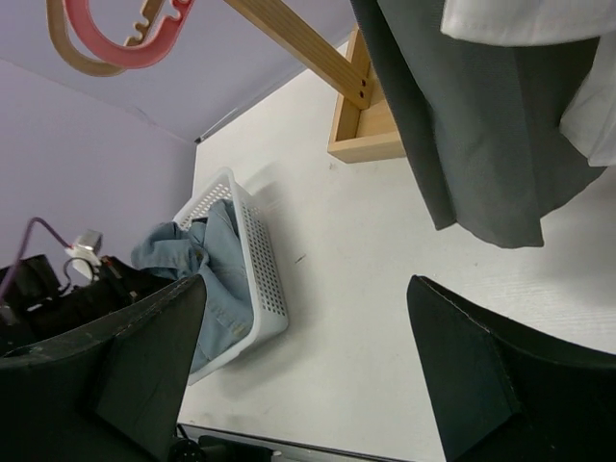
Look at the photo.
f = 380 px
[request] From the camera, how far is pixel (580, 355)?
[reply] Depth: 6.7 centimetres.
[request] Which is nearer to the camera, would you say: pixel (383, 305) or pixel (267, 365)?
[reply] Pixel (383, 305) is closer to the camera.
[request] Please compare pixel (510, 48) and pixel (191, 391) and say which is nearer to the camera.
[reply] Closer: pixel (510, 48)
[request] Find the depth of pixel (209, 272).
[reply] About 61.1 centimetres.
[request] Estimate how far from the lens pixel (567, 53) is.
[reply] The depth is 18.1 centimetres.
